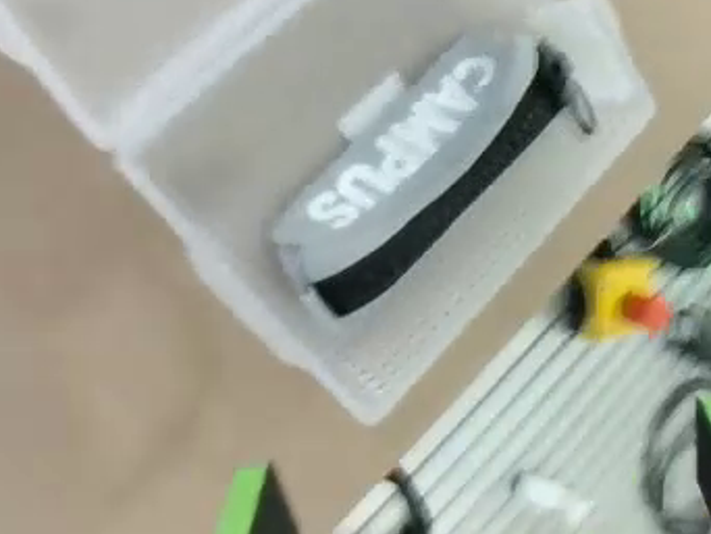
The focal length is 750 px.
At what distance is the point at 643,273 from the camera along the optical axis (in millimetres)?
705

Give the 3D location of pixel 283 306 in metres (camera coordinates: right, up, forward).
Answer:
(-0.045, -0.025, 0.474)

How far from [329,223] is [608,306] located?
37.9 cm

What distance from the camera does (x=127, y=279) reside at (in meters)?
0.434

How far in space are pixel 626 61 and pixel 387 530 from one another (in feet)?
1.602

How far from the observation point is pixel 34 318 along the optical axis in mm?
412

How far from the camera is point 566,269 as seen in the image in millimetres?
568

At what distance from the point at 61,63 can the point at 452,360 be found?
1.079 feet

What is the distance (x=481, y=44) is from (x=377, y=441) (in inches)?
11.04

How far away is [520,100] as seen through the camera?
41.2cm

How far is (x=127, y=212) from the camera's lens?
427mm

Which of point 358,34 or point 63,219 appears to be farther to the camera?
point 358,34

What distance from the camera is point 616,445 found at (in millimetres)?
815

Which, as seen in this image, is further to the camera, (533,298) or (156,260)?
(533,298)

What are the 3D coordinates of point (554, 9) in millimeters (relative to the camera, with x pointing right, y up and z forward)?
(130, 172, 472)

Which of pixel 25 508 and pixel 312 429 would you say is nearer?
pixel 25 508

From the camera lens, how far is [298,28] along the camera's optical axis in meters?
0.443
